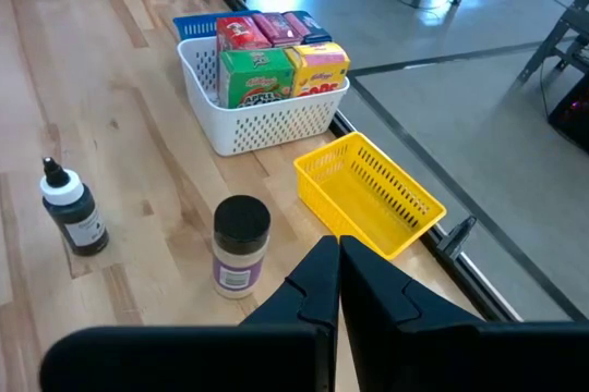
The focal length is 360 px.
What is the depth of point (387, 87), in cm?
221.8
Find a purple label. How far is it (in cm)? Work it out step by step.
Pixel: (235, 279)
Edge pixels: (214, 273), (259, 273)
Apparent size = 259 - 214 = 45 px
Actual size ~ 4.1 cm
Depth = focal length * actual size / apparent size = 360 * 4.1 / 45 = 32.8 cm
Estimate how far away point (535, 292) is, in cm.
146.8
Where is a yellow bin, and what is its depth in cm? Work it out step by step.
Pixel: (373, 206)
Edge pixels: (312, 151), (412, 241)
Apparent size = sqrt((412 - 312)**2 + (241 - 151)**2) = 135 px
Actual size ~ 16.1 cm
Depth = focal length * actual size / apparent size = 360 * 16.1 / 135 = 42.9 cm
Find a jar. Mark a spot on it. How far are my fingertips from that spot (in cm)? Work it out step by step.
Where the fingertips would meet: pixel (346, 256), depth ~ 10.9 cm
Jar: pixel (242, 216), depth ~ 28.1 cm
Forward = object depth - fingertip depth = 28.1 - 10.9 = 17.2 cm
Right of the fingertips ~ -6.4 cm
Down from the fingertips ~ -0.2 cm
Total distance = sqrt(forward**2 + right**2 + down**2) = sqrt(17.2**2 + (-6.4)**2 + (-0.2)**2) = 18.4 cm
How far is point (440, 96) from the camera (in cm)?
227.4
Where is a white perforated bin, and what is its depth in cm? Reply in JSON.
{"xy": [250, 129], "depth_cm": 42.5}
